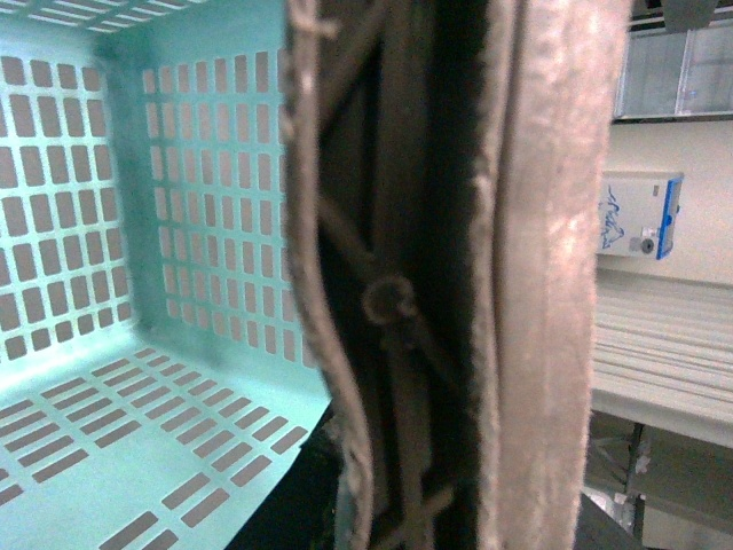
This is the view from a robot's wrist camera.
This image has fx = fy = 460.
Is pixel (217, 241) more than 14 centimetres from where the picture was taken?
Yes
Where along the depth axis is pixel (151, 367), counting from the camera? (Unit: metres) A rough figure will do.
Approximately 0.32 metres.
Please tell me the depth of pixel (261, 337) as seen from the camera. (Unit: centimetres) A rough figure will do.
30 centimetres or so.
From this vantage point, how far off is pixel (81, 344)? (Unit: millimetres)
About 302 millimetres.
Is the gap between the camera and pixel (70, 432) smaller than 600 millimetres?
Yes
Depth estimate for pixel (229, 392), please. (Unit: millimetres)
300 millimetres, roughly.
